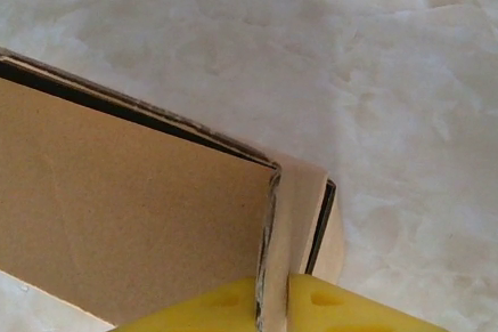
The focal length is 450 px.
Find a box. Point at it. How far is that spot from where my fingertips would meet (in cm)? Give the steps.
Where the fingertips would meet: pixel (275, 300), depth ≈ 9.3 cm
Box: pixel (124, 208), depth ≈ 11.6 cm
Ahead = object depth - fingertip depth = 11.6 - 9.3 = 2.3 cm
Right of the fingertips ≈ -3.9 cm
Down from the fingertips ≈ -1.5 cm
Straight-line distance = sqrt(ahead^2 + right^2 + down^2) = sqrt(2.3^2 + (-3.9)^2 + (-1.5)^2) = 4.8 cm
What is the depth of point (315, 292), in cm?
8.2
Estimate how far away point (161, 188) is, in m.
0.12
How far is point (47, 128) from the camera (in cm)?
12.7
